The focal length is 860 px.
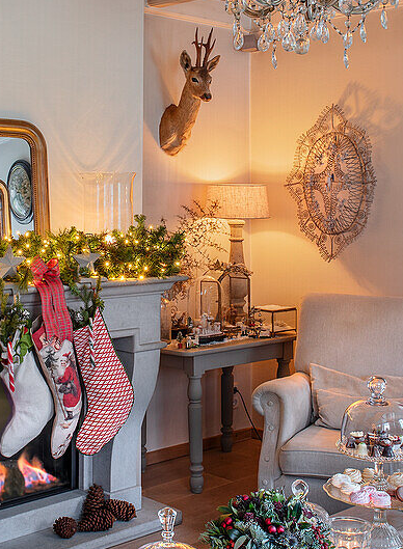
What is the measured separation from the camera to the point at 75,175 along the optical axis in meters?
3.82

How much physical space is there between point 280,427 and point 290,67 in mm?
2300

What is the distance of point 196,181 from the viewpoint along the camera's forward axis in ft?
16.5

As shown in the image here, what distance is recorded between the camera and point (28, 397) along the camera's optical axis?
10.8ft

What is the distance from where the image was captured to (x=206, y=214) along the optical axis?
16.5 feet

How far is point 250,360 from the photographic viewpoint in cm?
469

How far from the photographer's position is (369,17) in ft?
16.2

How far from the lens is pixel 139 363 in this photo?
12.6 feet

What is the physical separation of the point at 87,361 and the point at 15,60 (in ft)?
4.28

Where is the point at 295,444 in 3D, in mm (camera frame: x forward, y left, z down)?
(3736, -405, 739)

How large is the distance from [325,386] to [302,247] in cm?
129

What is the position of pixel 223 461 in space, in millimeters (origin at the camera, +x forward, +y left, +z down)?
(4916, -125, 1073)

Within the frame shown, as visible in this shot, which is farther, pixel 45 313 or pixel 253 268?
pixel 253 268

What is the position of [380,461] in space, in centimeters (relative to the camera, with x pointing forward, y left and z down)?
(280, -58, 60)

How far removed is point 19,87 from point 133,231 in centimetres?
78

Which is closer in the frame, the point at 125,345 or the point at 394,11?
the point at 125,345

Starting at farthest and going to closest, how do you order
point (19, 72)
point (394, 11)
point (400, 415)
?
point (394, 11), point (19, 72), point (400, 415)

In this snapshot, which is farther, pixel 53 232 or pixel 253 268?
pixel 253 268

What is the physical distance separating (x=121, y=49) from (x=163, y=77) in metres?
0.81

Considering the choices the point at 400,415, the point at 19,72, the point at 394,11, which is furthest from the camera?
the point at 394,11

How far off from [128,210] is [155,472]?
5.09 ft

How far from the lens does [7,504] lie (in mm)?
3598

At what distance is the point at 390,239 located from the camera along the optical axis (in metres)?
4.73
